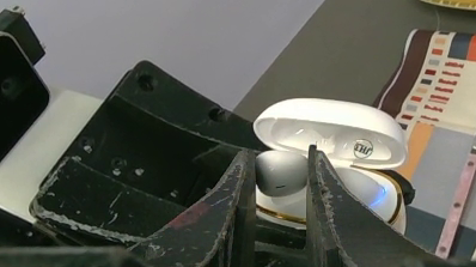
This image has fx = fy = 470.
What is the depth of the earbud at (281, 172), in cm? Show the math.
True size ≈ 1.4 cm
Opposite edges: (281, 151), (281, 196)
Size in the image = 196 - 151 = 45 px
Depth = focal length × true size / size in the image = 470 × 1.4 / 45 = 14.6 cm
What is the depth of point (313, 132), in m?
0.158
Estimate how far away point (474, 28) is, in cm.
59.4
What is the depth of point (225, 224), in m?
0.088
